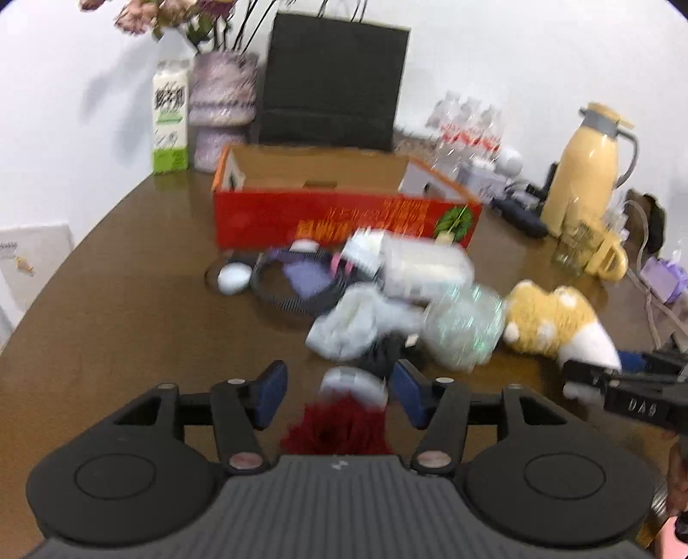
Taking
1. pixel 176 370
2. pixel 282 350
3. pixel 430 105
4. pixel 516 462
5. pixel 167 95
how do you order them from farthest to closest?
pixel 430 105 > pixel 167 95 > pixel 282 350 > pixel 176 370 > pixel 516 462

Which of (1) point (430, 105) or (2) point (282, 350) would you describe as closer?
(2) point (282, 350)

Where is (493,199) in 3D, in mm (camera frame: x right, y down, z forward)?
(319, -186, 604)

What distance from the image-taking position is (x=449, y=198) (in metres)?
0.449

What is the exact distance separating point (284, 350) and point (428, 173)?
0.408 m

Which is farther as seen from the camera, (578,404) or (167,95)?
(167,95)

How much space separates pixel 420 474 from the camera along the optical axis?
5.6 centimetres

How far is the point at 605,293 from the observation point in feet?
1.314

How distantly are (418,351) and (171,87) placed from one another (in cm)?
60.8

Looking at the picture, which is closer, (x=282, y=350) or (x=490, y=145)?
(x=282, y=350)

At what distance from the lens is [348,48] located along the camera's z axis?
0.459m

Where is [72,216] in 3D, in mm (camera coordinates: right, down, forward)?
(-739, -195, 632)

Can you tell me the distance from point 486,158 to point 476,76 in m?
0.208

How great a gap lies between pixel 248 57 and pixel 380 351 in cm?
54.2

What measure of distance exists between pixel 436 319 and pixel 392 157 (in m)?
0.409

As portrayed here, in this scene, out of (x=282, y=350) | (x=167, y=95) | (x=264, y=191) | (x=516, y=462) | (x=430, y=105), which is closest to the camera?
(x=516, y=462)

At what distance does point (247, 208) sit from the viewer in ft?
1.042

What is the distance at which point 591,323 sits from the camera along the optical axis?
8.49 inches

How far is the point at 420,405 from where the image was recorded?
10.0 centimetres

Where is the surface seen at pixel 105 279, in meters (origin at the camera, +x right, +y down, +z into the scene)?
(-0.239, -0.008, 0.262)

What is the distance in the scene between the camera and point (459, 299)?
0.221 metres

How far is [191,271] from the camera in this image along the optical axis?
29.4cm

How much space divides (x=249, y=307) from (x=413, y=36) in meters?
0.668
